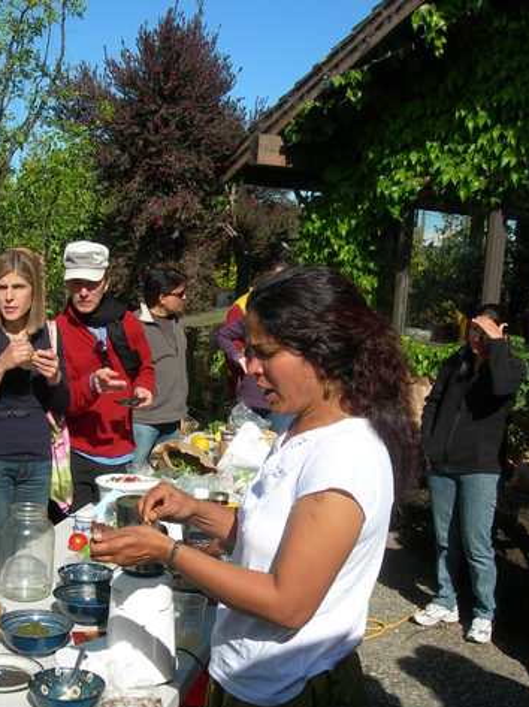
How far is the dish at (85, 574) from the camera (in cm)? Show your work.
Endpoints: (58, 574), (113, 571)
Actual size: about 15.3 cm
Size in the image = sqrt((113 - 58)^2 + (574 - 571)^2) = 55 px
Focal length: about 980 px
Distance from the camera = focal length * actual size / size in the image = 980 * 15.3 / 55 = 272.6 cm
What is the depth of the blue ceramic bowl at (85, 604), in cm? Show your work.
Endpoints: (55, 603), (109, 603)
Actual size: about 14.2 cm
Size in the image = 109 - 55 = 54 px
Distance from the camera = focal length * actual size / size in the image = 980 * 14.2 / 54 = 257.7 cm
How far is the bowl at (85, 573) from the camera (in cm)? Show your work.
Endpoints: (58, 574), (113, 570)
Actual size: about 15.3 cm
Size in the image = sqrt((113 - 58)^2 + (574 - 570)^2) = 55 px
Distance from the camera = focal length * actual size / size in the image = 980 * 15.3 / 55 = 272.6 cm
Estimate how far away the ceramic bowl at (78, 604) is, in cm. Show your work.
Endpoints: (55, 603), (109, 603)
Actual size: about 14.1 cm
Size in the image = 109 - 55 = 54 px
Distance from the camera = focal length * actual size / size in the image = 980 * 14.1 / 54 = 255.9 cm
